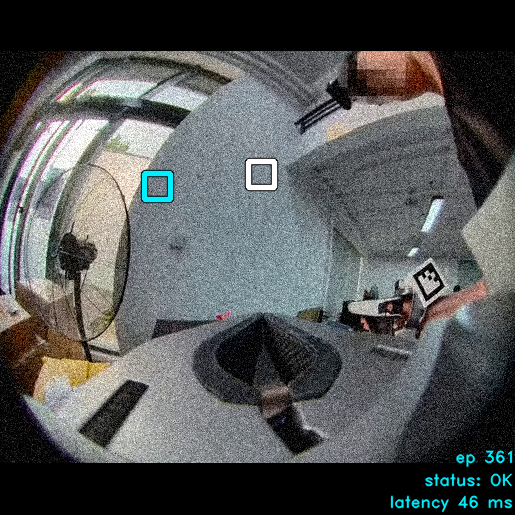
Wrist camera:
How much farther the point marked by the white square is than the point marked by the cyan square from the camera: 49.5 centimeters.
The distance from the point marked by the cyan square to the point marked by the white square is 92.6 centimeters.
